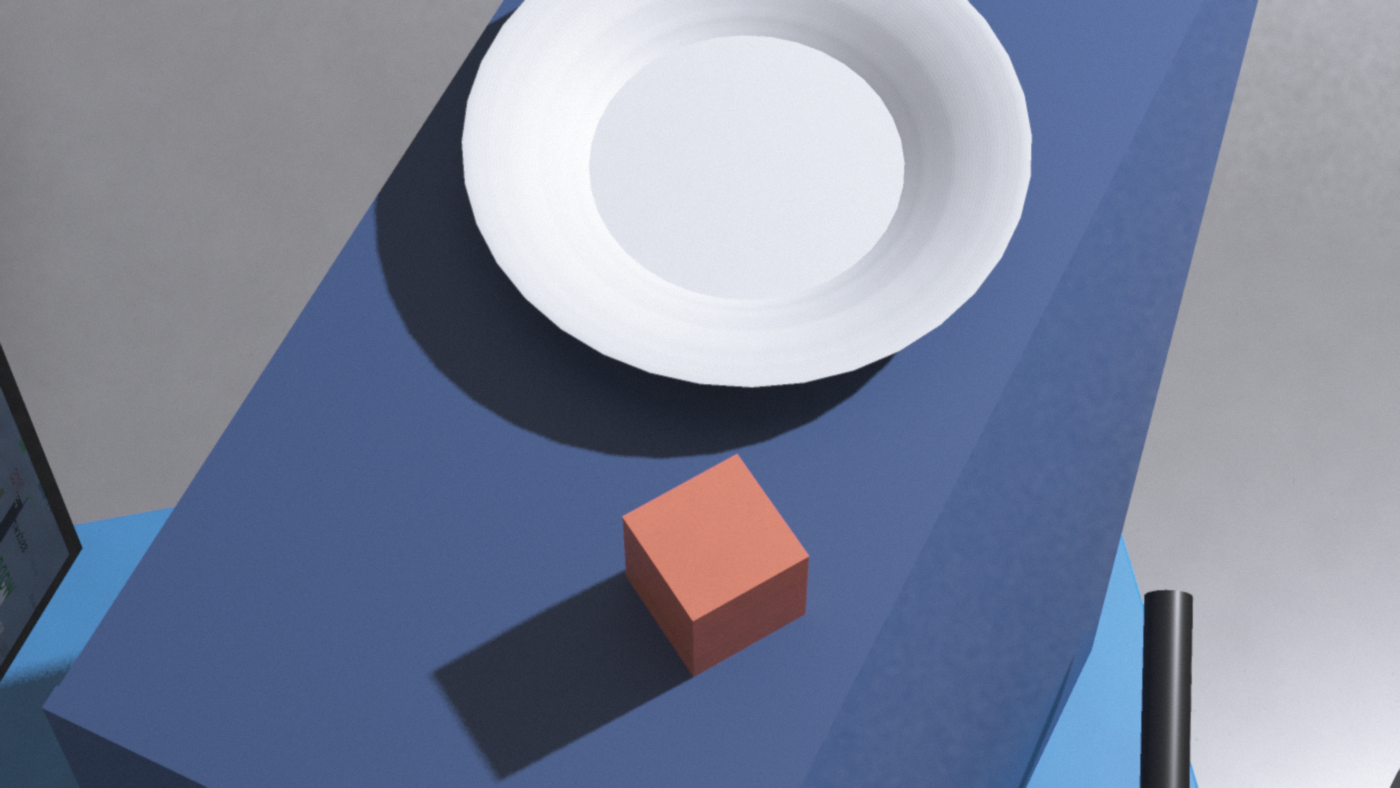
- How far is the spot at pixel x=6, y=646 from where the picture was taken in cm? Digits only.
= 134.2
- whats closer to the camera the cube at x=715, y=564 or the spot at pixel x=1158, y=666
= cube at x=715, y=564
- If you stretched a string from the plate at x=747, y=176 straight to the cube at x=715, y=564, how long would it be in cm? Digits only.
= 14.0
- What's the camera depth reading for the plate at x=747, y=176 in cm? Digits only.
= 87.2
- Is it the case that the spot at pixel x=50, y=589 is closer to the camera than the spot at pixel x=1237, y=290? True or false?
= true
